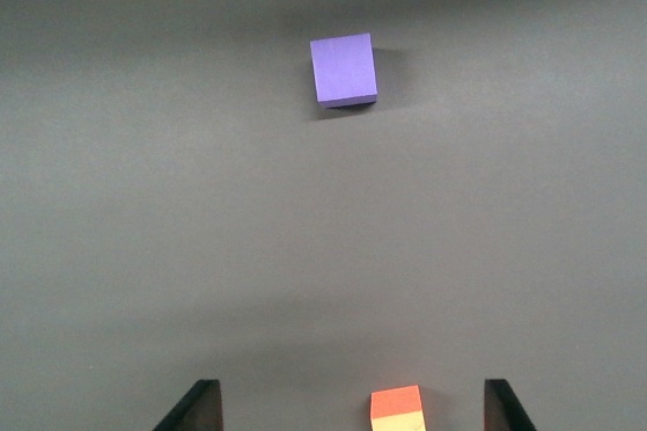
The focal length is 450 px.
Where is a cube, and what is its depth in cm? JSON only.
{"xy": [397, 417], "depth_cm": 51.6}
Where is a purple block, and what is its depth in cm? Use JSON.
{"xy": [343, 60], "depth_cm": 45.5}
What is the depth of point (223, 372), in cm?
57.1
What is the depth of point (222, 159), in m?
0.527
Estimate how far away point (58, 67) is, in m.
0.511
